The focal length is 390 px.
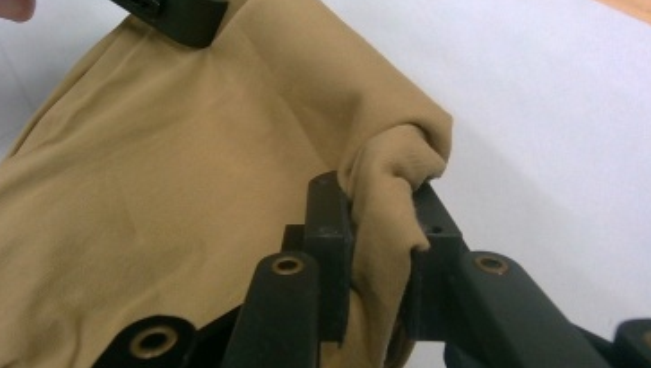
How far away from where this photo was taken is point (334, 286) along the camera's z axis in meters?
0.075

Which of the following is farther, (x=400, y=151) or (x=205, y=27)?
(x=205, y=27)

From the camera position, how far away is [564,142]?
18.6 cm

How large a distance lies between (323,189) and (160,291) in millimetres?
65

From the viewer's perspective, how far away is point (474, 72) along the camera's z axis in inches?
8.41

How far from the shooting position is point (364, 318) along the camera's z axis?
82 millimetres

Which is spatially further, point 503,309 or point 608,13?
point 608,13

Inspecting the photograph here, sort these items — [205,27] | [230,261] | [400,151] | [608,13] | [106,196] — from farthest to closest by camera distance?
[608,13]
[205,27]
[106,196]
[230,261]
[400,151]

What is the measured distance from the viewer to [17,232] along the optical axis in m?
0.150

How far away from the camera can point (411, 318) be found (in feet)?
0.248

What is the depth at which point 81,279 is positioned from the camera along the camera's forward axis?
134 mm

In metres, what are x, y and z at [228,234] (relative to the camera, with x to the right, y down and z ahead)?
(-0.031, 0.016, 0.127)

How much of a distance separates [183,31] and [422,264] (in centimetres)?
15.5

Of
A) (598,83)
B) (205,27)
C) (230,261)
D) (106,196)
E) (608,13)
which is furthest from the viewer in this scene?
(608,13)

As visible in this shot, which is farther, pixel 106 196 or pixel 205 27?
pixel 205 27

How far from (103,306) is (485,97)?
0.636 ft

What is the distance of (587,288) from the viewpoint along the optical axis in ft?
0.498

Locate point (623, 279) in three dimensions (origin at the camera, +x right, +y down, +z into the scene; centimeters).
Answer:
(11.8, 3.8, 15.2)

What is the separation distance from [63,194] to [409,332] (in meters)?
0.147

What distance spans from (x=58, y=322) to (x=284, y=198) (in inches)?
3.42

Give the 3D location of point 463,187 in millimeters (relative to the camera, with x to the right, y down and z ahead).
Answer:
(64, 2, 179)

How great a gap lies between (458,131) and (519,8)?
4.16 inches

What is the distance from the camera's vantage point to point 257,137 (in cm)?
14.3
